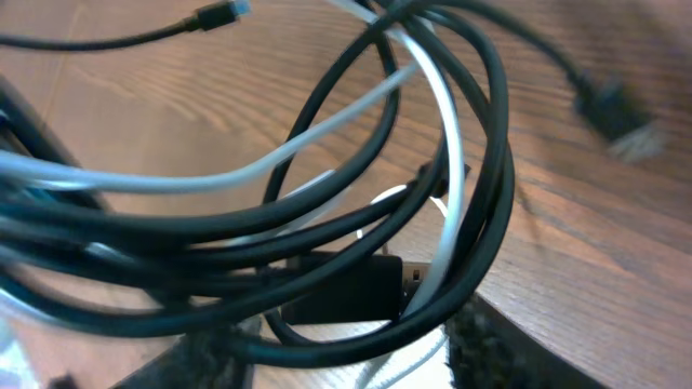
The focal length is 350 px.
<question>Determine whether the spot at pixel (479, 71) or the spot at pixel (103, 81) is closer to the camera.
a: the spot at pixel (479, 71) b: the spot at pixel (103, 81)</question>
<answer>a</answer>
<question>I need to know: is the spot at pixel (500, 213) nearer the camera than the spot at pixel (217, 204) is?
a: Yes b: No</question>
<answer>a</answer>
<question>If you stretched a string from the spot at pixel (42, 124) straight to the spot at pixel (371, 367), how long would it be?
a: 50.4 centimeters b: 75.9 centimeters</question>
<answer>b</answer>
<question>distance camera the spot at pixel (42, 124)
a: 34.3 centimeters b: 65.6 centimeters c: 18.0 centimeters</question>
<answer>b</answer>
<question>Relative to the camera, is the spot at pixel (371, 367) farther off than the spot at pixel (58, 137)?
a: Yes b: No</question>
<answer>b</answer>
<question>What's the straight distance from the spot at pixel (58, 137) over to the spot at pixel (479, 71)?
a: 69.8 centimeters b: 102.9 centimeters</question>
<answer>a</answer>
